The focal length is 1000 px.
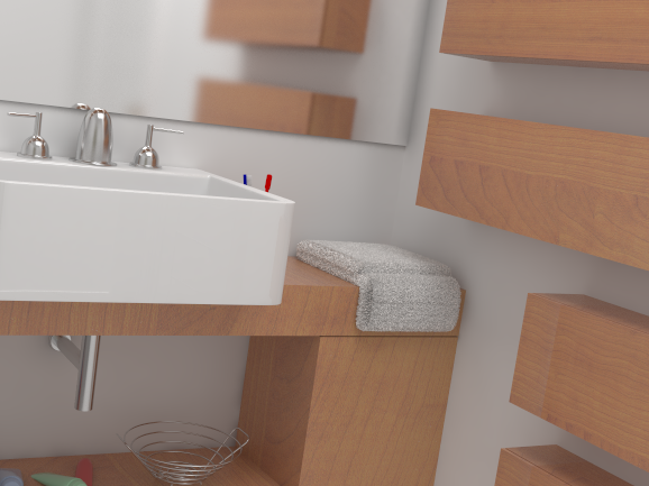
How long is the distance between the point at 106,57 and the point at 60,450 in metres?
0.99

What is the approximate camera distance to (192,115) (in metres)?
2.48

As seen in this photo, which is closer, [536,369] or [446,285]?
[536,369]

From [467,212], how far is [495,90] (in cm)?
38

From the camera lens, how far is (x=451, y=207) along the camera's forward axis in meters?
2.39

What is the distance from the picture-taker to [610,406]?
1.96 metres

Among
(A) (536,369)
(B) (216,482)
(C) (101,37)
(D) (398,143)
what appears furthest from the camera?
(D) (398,143)

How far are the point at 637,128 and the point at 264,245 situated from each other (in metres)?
0.83

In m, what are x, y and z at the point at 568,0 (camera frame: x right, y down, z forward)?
(0.51, -0.51, 2.10)

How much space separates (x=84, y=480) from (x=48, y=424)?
7.9 inches

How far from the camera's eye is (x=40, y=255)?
1.81 metres

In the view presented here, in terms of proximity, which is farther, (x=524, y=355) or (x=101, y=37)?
(x=101, y=37)

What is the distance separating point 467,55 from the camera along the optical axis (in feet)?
7.95

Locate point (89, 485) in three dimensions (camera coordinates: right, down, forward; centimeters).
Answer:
(-55, 57, 233)

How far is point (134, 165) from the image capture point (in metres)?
2.35

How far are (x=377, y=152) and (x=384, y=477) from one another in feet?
2.90

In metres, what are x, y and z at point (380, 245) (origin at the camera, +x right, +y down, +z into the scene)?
(0.15, 0.01, 2.75)

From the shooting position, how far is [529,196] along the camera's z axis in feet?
7.12

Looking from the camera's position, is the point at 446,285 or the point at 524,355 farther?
the point at 446,285

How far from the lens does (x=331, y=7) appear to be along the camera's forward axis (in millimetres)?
2622

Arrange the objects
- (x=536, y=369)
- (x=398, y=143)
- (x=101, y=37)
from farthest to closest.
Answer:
(x=398, y=143), (x=101, y=37), (x=536, y=369)

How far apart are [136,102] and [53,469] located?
3.01 feet

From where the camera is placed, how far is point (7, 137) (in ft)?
7.45
